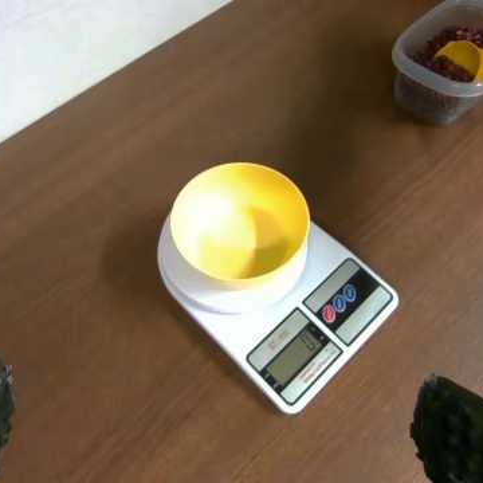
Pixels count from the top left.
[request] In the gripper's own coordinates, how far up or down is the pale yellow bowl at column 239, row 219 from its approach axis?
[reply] Down by 3.7 in
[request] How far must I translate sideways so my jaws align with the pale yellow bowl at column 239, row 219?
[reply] Right by 0.7 in
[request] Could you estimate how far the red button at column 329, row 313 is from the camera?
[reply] Around 15.5 in
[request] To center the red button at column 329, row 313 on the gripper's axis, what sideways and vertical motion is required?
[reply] Right by 3.9 in and down by 6.3 in
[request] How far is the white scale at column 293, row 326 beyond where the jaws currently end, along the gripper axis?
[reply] Around 9.7 in
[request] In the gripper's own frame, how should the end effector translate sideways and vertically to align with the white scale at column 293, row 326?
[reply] Right by 2.5 in and down by 6.6 in
